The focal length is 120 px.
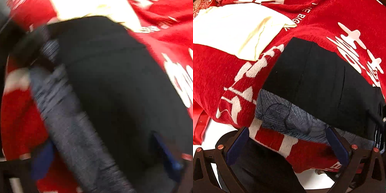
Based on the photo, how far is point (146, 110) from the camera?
11.8 cm

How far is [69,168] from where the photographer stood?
0.09 metres

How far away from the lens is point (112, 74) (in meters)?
0.12

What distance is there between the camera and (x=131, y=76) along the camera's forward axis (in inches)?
5.19

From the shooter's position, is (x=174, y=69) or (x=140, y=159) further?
(x=174, y=69)

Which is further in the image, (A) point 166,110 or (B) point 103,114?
(A) point 166,110

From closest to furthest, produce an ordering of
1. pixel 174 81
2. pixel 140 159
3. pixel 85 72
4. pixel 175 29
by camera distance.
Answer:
pixel 140 159 < pixel 85 72 < pixel 174 81 < pixel 175 29

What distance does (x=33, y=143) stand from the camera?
101 millimetres

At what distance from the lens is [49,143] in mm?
95

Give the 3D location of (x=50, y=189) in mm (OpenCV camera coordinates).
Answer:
(-49, 95, 88)

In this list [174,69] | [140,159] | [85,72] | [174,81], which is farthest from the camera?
[174,69]

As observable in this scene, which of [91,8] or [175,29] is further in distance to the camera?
[175,29]

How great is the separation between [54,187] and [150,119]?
0.411 feet

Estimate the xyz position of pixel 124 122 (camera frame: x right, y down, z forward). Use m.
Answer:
(0.025, 0.024, 0.105)

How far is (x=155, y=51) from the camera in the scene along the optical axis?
0.771ft

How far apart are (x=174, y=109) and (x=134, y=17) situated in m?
0.37

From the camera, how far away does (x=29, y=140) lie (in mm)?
101

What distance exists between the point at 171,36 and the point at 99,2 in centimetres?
29.5

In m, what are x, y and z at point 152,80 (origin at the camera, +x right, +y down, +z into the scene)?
(0.072, -0.021, 0.142)

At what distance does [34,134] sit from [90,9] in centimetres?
30.1

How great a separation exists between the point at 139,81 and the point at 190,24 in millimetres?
417

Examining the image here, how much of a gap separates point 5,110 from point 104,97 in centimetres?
10.7

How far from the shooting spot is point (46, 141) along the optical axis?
0.10 m
